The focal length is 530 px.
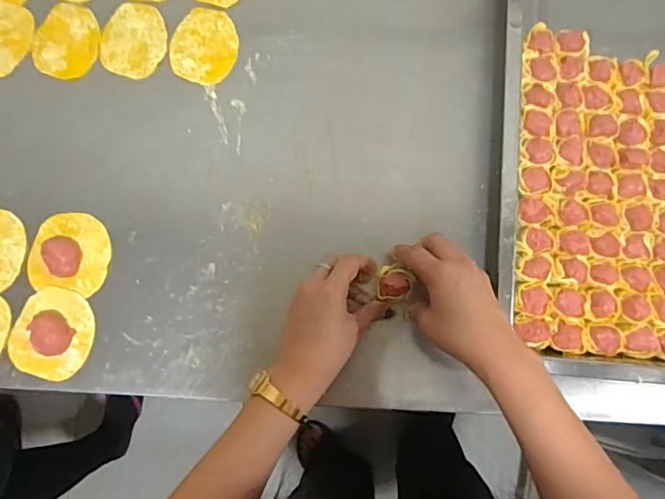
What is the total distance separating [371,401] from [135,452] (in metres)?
0.959

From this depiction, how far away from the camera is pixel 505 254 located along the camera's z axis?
474 millimetres

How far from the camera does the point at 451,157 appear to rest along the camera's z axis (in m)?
0.537

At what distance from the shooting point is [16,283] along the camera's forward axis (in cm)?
51.4

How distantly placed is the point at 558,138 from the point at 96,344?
0.483 meters

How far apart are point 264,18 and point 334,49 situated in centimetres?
8.4

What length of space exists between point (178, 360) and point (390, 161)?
11.19 inches

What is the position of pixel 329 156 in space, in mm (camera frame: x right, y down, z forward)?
(-4, -94, 537)

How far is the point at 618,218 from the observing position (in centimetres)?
49.6

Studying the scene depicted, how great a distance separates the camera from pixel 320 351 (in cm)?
43.3

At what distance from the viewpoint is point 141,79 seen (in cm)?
54.9

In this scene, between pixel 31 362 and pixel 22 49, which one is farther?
pixel 22 49

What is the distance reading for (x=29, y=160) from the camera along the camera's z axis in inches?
21.05

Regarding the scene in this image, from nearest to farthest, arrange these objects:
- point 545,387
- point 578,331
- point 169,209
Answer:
1. point 545,387
2. point 578,331
3. point 169,209

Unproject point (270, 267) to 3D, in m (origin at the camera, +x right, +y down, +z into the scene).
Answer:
(-0.061, 0.018, 0.520)

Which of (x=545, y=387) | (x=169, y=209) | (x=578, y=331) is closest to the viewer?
(x=545, y=387)

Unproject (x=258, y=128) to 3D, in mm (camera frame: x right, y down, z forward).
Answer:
(-76, -124, 541)

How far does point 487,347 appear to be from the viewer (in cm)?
40.2

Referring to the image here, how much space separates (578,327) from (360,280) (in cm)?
19.9

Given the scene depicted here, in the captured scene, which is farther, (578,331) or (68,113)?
(68,113)

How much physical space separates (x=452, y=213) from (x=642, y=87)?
0.216 m

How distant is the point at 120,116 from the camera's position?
542mm

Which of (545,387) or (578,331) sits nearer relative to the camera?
(545,387)
